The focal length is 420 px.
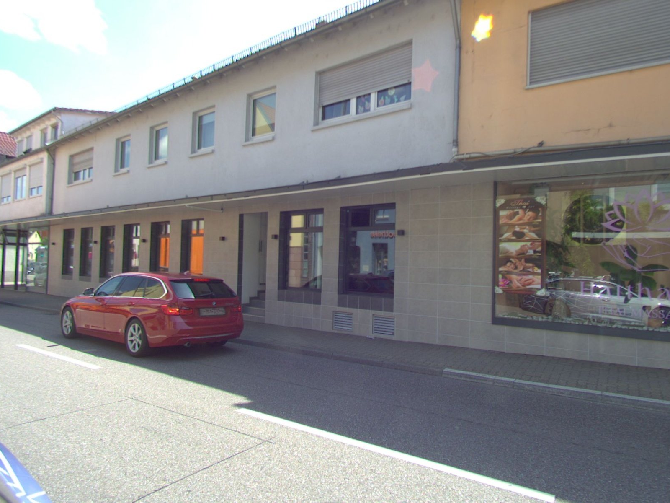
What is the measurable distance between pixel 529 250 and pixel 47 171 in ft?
70.1

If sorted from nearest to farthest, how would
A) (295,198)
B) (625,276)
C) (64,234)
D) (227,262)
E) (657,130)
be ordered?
(657,130) → (625,276) → (295,198) → (227,262) → (64,234)

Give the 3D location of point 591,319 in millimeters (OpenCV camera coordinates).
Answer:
(4197, 1081, 6855)

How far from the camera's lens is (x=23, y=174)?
857 inches

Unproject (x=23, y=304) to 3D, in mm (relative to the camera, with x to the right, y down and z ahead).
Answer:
(-12006, 1982, 16083)

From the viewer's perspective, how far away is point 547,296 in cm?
726

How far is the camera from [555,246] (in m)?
7.18

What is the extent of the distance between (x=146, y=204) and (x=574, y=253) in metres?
10.8

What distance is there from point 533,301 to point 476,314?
0.99 meters

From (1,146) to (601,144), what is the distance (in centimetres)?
4003

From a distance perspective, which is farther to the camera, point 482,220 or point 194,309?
point 482,220

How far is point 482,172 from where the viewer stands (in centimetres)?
742

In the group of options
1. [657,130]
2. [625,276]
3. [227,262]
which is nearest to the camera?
[657,130]

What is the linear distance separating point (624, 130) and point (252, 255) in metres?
8.81

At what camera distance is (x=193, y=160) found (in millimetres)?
12806

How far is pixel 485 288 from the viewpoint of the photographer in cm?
734

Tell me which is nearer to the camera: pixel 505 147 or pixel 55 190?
pixel 505 147

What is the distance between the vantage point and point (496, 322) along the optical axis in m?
7.21

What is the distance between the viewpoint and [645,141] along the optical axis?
20.4 ft

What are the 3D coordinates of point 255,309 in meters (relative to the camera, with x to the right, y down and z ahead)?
(-1.43, 1.00, 7.47)

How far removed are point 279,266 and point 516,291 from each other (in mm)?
5587

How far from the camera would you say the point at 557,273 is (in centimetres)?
730
